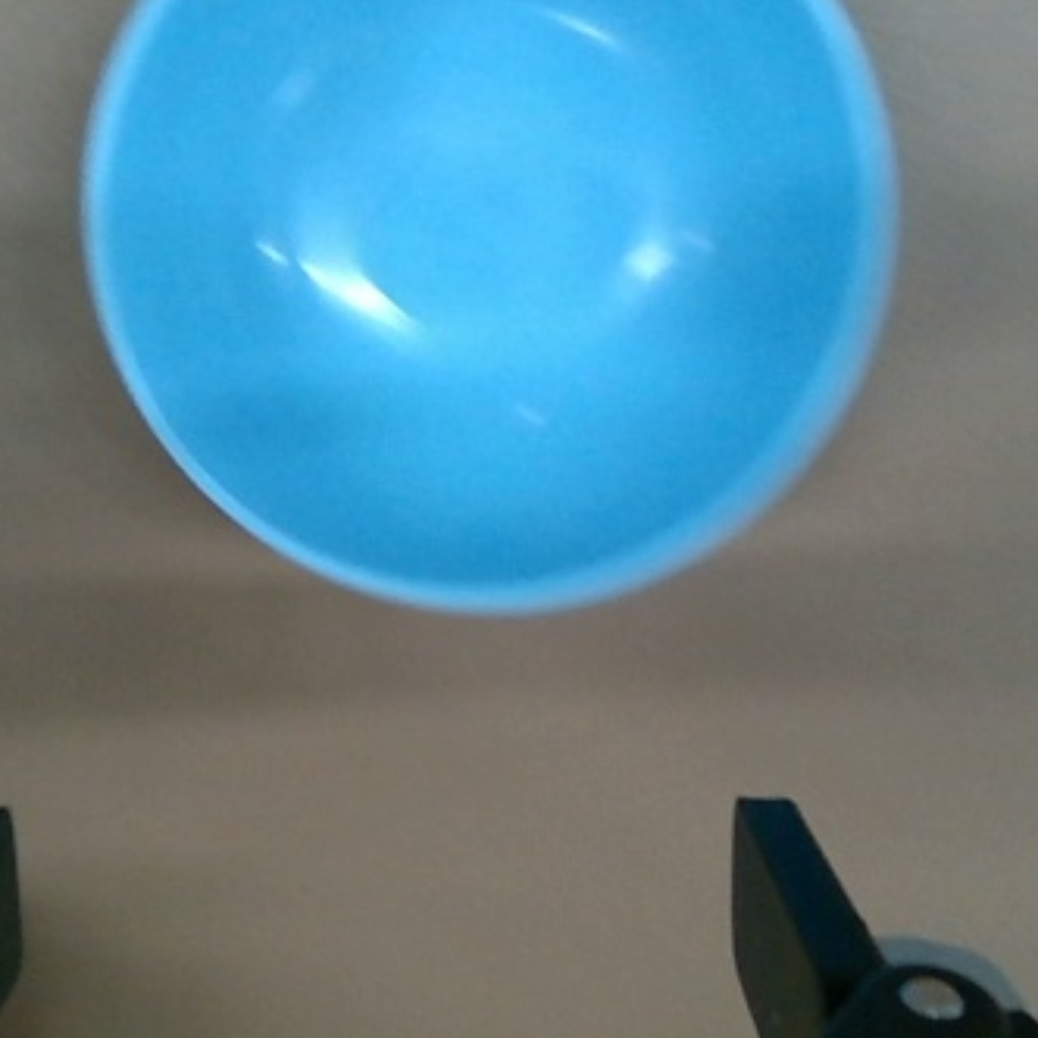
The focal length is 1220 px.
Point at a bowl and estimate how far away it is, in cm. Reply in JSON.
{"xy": [489, 201], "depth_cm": 25.3}
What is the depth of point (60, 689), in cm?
28.0
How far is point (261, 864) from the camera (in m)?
0.292
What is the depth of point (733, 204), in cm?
23.7
